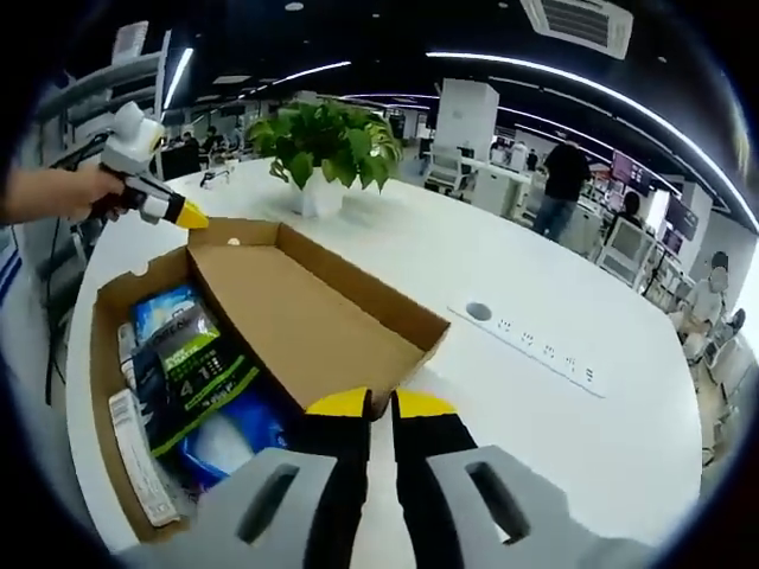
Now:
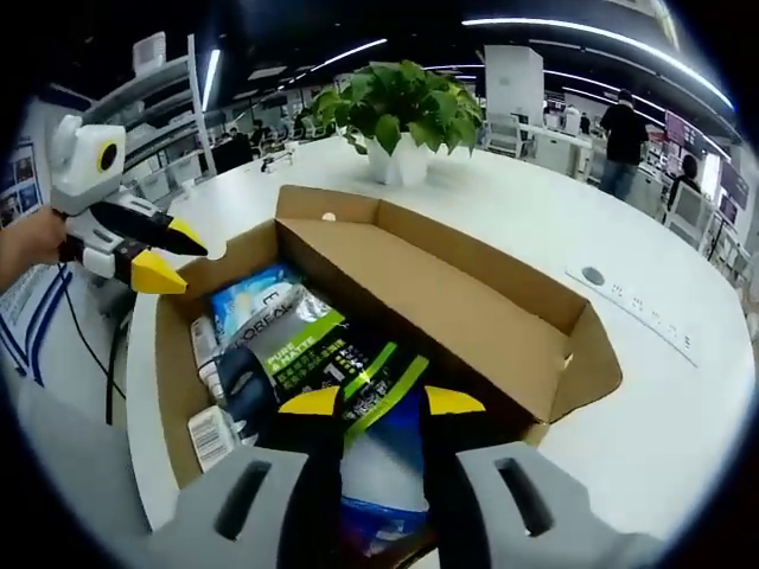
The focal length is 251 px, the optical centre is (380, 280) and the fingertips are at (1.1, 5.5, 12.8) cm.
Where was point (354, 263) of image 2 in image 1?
[228, 291]
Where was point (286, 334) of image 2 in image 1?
[182, 342]
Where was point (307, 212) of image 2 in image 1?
[214, 239]
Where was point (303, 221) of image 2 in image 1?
[208, 247]
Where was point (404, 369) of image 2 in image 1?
[245, 374]
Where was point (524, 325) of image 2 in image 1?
[375, 340]
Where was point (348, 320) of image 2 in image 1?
[221, 336]
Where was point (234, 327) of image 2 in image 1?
[149, 333]
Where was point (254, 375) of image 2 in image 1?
[155, 370]
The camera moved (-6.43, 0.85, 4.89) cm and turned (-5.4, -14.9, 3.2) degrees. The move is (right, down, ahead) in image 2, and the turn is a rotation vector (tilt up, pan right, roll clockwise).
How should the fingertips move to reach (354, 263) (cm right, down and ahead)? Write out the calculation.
Match in image 1: (228, 291)
Lens distortion: too large to triangulate
Depth: about 18.7 cm
Right of the camera = (x - centre x) * depth / focal length = (354 - 380) * 18.7 / 251 = -1.9 cm
Down from the camera = (y - centre y) * depth / focal length = (263 - 280) * 18.7 / 251 = -1.3 cm
Offset = (right, down, depth) - fingertips = (-1.9, -1.3, 18.7) - (1.1, 5.5, 12.8) = (-3.0, -6.8, 5.9) cm
Between the fingers? no
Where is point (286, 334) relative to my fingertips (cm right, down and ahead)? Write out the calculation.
Match in image 1: (182, 342)
Lens distortion: too large to triangulate
Depth: about 18.0 cm
Right of the camera: about -7.2 cm
Down from the camera: about 4.2 cm
Offset = (right, down, depth) - fingertips = (-7.2, 4.2, 18.0) - (1.1, 5.5, 12.8) = (-8.3, -1.3, 5.2) cm
Between the fingers? no
